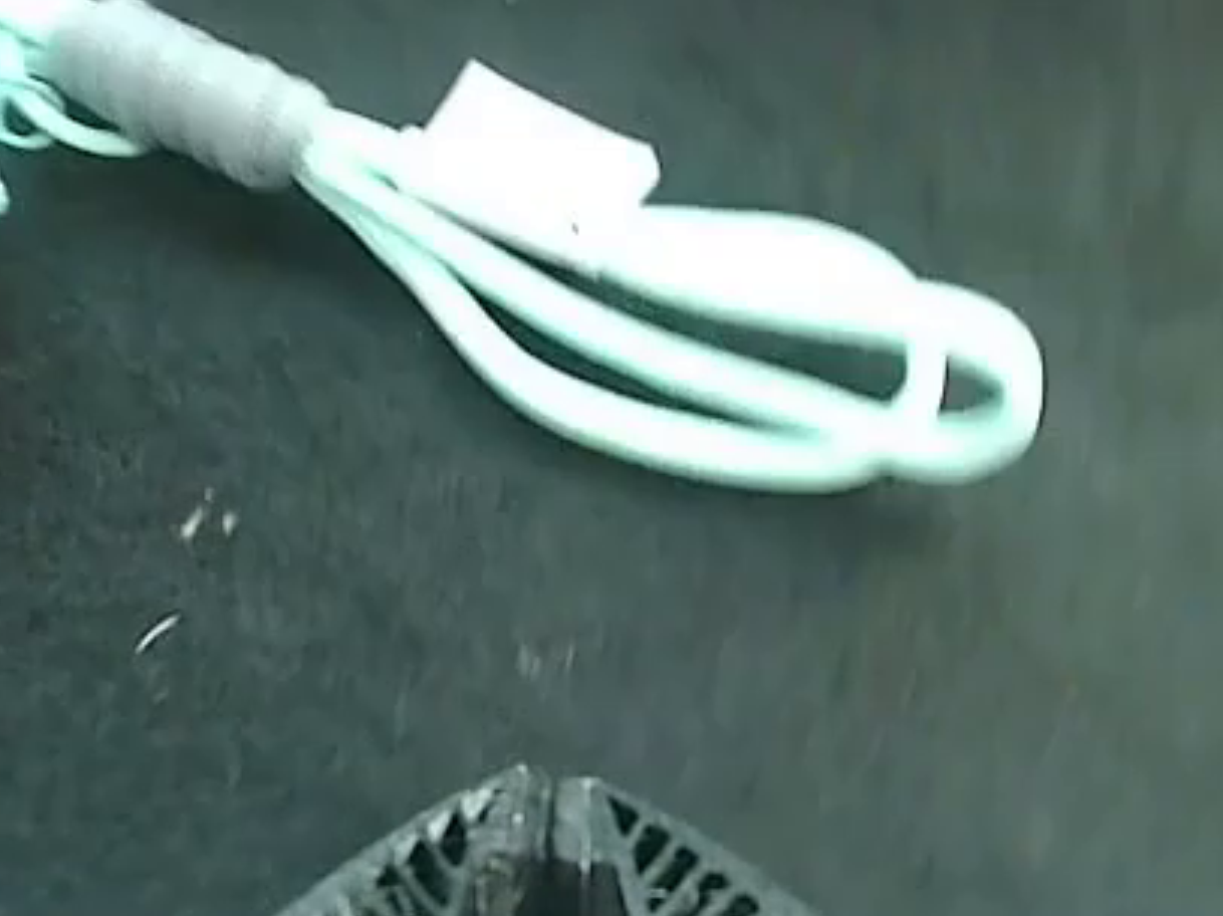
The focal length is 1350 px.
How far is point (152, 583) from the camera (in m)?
0.18
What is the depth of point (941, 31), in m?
0.23
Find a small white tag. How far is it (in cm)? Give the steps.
Position in the image: (495, 140)
Endpoints: (435, 112), (630, 207)
Size in pixels = sqrt((630 - 435)**2 + (207 - 112)**2) = 217 px
Actual size ~ 3.5 cm
Distance = focal length * actual size / size in pixels = 1350 * 3.5 / 217 = 21.8 cm
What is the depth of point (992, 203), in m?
0.22
